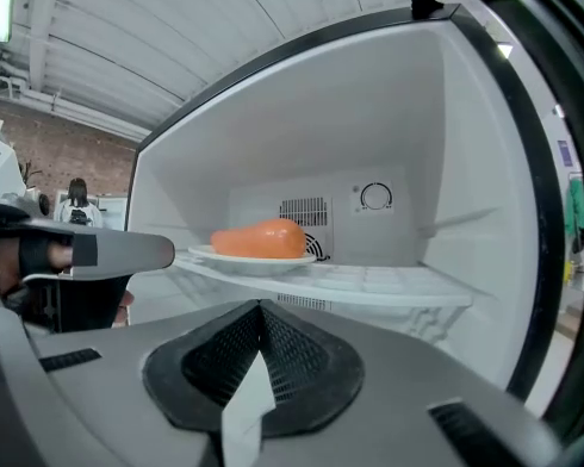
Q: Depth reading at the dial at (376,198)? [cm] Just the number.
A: 26
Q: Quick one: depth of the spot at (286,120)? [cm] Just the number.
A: 15
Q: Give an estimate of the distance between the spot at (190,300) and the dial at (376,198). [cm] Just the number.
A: 36
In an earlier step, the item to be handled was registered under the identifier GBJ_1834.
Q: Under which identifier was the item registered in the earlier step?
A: GBJ_1834
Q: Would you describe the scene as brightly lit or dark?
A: Brightly lit
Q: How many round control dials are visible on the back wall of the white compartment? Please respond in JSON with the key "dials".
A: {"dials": 1}
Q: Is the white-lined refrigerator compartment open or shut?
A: The refrigerator compartment is open.
